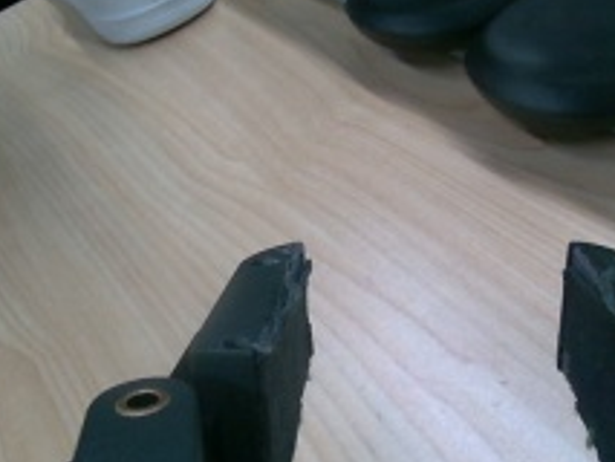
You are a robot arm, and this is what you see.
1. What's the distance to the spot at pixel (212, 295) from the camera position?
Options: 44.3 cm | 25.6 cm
25.6 cm
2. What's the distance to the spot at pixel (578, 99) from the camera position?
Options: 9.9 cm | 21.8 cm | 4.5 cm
21.8 cm
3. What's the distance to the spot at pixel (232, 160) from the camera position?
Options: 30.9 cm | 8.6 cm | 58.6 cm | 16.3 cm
30.9 cm
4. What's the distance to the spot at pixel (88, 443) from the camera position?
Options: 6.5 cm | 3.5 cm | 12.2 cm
6.5 cm
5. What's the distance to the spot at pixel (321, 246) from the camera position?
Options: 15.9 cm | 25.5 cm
25.5 cm
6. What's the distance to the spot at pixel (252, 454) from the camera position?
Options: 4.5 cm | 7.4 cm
7.4 cm
